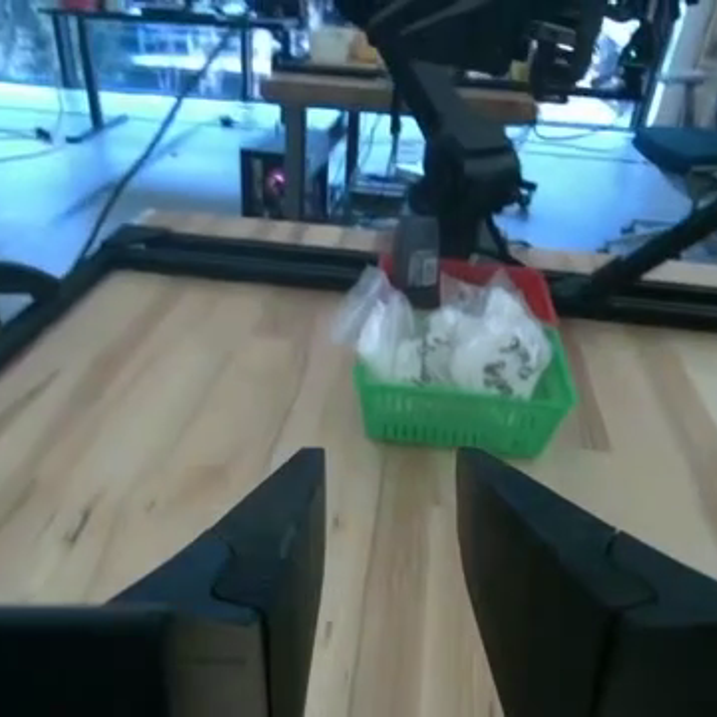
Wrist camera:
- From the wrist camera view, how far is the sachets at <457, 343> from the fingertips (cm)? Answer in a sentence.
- The gap from the gripper tips to the sachets at <457, 343> is around 36 cm.
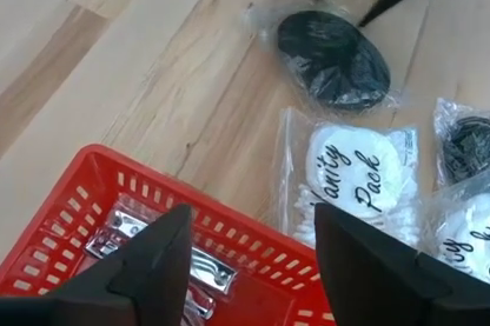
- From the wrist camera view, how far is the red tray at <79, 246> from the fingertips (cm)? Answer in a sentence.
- The gap from the gripper tips to the red tray at <79, 246> is around 14 cm.
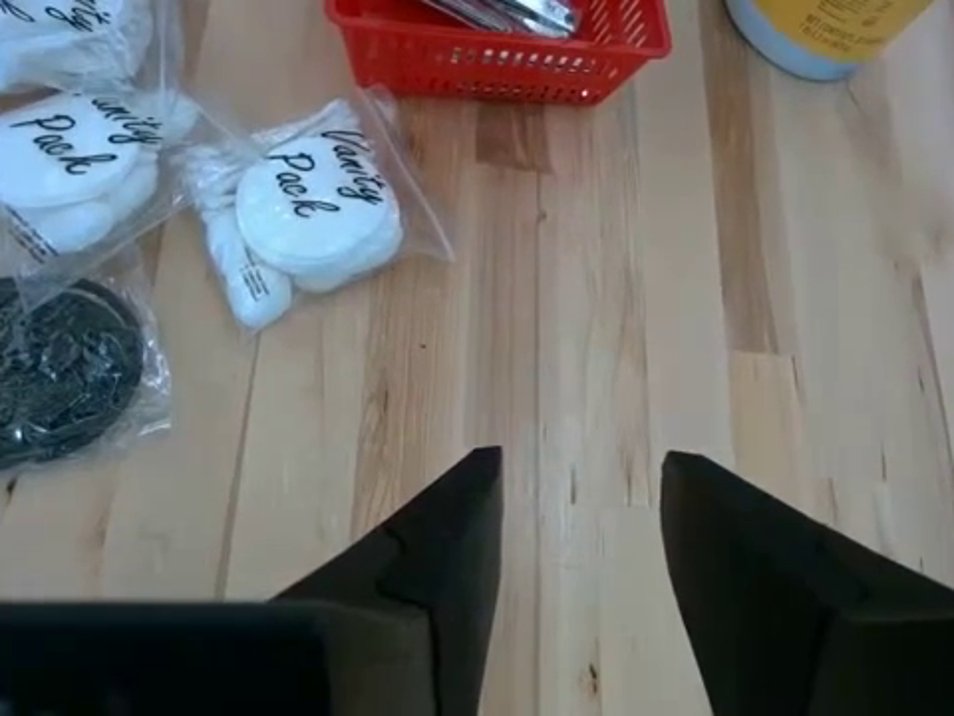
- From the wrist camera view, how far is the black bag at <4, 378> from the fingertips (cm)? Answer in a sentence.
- The gap from the gripper tips to the black bag at <4, 378> is around 23 cm.
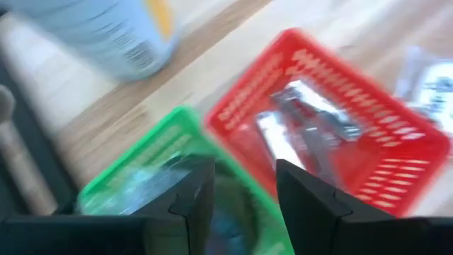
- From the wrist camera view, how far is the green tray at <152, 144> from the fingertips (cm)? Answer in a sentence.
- The gap from the gripper tips to the green tray at <152, 144> is around 11 cm.
